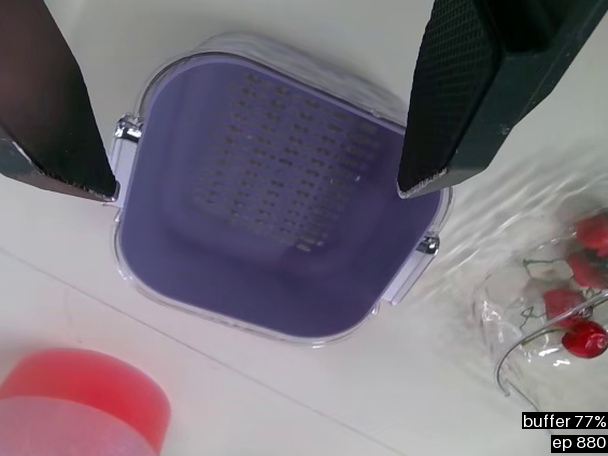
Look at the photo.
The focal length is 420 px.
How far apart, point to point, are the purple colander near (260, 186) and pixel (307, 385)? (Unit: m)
It comes to 0.222 meters.
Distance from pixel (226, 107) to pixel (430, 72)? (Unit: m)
It's about 0.177 meters.
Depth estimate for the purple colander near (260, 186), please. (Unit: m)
Maybe 0.263 meters.
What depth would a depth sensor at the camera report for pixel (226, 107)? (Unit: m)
Estimated at 0.233 meters.
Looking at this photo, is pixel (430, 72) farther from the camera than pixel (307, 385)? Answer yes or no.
no
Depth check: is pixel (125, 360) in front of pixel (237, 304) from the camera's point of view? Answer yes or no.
no
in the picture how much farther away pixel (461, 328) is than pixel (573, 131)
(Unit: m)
It's 0.087 meters farther away.
